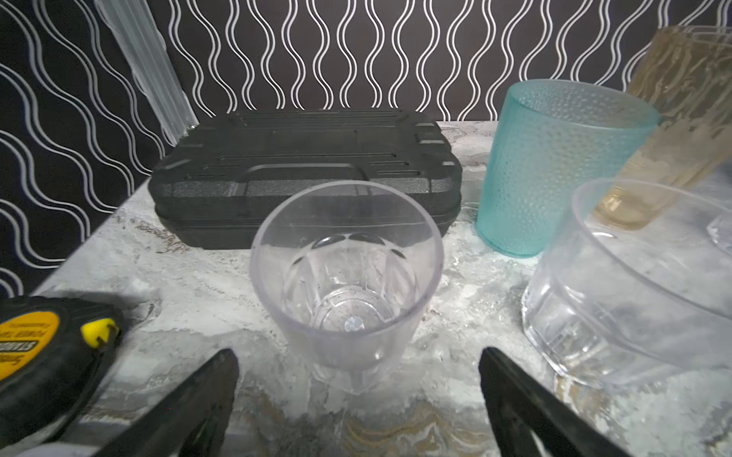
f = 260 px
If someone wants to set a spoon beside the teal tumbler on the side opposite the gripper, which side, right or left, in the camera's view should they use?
Right.
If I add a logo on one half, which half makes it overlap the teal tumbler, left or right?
Right.
